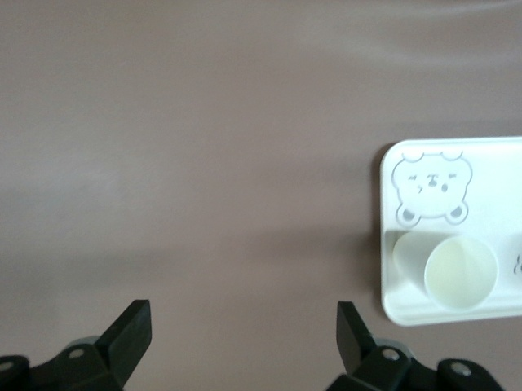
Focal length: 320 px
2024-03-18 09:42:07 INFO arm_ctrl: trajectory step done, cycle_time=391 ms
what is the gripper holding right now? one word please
nothing
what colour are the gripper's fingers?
black
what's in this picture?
a white tray with a bear face drawn on it and a pale cup-like object on top sits on a plain greyish-beige surface, with two black gripper fingers at the bottom edge.
Figure out the three-component gripper-frame offset to the tray at (489, 162). Answer in a sentence.
It's 0.287 m to the right, 0.087 m up and 0.229 m forward.
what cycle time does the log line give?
the log gives a cycle time of 391 ms.
